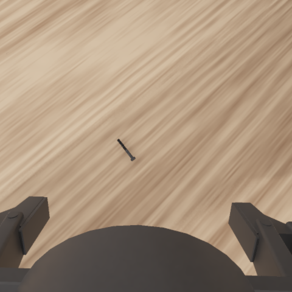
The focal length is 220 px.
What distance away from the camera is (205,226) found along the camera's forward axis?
0.214m

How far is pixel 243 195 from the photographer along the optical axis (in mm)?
226

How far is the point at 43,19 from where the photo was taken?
0.258 m

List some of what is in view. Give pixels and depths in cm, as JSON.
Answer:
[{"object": "bolt", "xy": [126, 150], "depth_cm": 22.2}]

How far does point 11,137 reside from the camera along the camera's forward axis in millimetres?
219

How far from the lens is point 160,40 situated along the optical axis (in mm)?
265

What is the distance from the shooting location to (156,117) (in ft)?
0.783

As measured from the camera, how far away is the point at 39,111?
229mm

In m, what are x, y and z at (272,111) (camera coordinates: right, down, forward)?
(0.142, -0.038, 0.254)

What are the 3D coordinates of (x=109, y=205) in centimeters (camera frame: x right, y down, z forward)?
(-3.6, 5.8, 21.1)

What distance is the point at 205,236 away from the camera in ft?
0.696

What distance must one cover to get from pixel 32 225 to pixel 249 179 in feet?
0.673

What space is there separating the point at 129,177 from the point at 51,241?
0.300 ft
